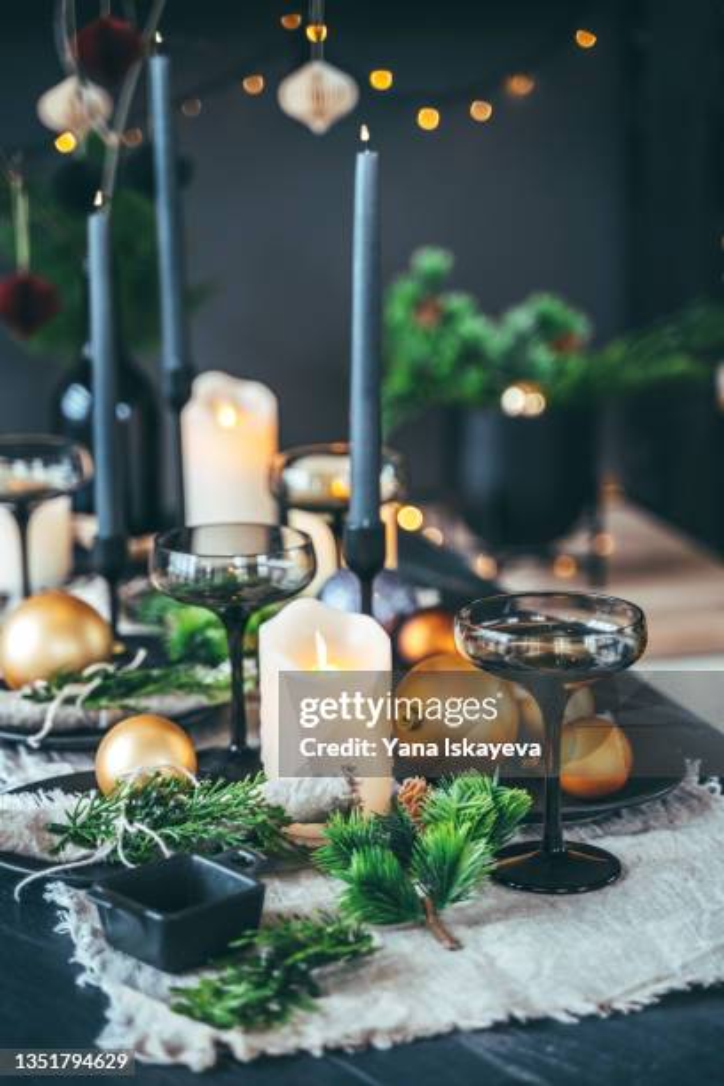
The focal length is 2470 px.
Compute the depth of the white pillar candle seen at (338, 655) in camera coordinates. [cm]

Roughly 135.7 cm.

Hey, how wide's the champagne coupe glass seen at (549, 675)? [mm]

Approximately 89 mm.

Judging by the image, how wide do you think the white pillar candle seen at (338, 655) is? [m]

I'd estimate 0.073 m.

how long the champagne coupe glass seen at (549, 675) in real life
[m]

I'd guess 0.156 m.

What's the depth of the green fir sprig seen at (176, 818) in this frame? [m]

Its depth is about 1.289 m.

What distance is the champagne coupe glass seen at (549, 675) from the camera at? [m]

The depth is 1.263 m.

